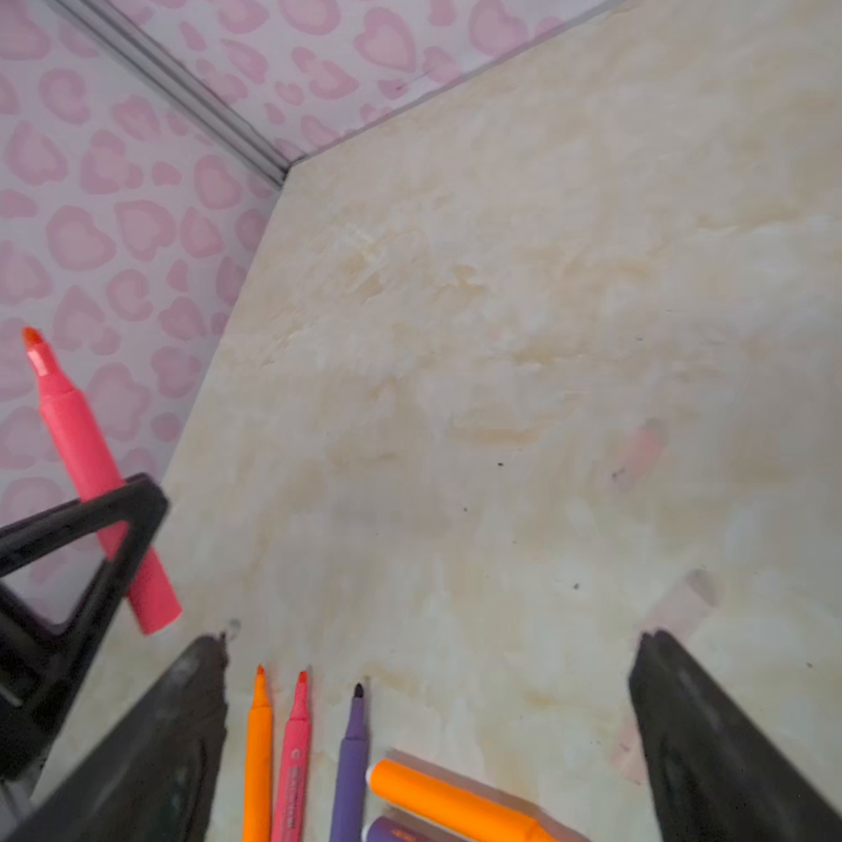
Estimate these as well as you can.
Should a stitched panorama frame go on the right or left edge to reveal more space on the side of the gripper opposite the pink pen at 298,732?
right
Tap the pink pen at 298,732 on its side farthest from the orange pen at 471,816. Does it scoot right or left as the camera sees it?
right
